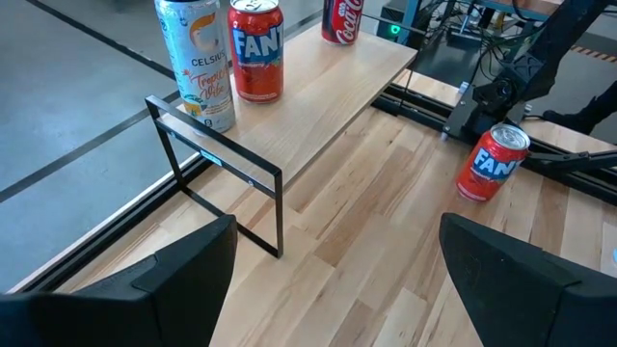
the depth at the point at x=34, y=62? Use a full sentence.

The point at x=34, y=62 lies at roughly 229.8 centimetres from the camera.

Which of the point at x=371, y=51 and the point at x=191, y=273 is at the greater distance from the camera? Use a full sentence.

Given the point at x=371, y=51 and the point at x=191, y=273, the farther one from the lens is the point at x=371, y=51.

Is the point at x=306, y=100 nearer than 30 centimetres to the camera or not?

no

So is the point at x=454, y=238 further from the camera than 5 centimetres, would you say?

yes

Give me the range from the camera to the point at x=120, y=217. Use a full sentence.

The camera's distance to the point at x=120, y=217 comes out to 45.5 centimetres.

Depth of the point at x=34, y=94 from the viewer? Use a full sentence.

The range from the camera to the point at x=34, y=94 is 205.5 centimetres.

